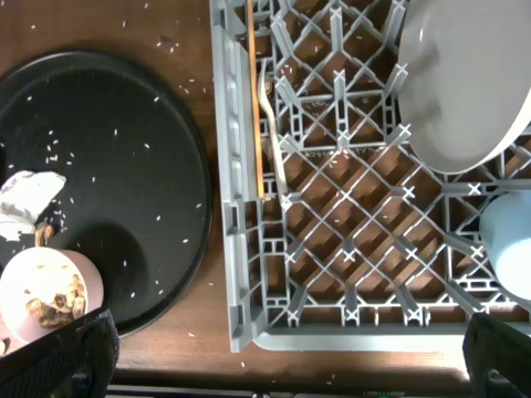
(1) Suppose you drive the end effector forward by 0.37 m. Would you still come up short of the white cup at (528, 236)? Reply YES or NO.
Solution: NO
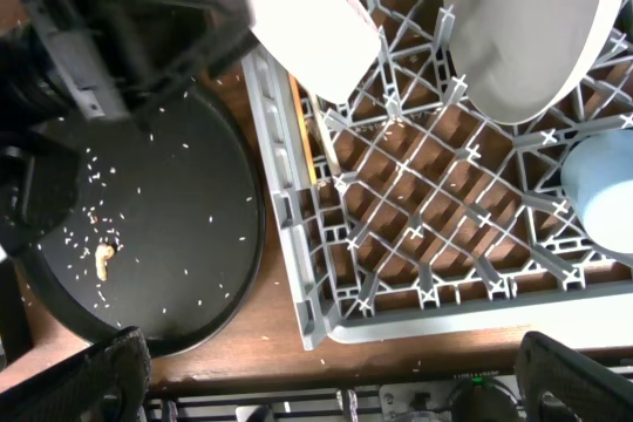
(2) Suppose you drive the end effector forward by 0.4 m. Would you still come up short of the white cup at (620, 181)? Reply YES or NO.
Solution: NO
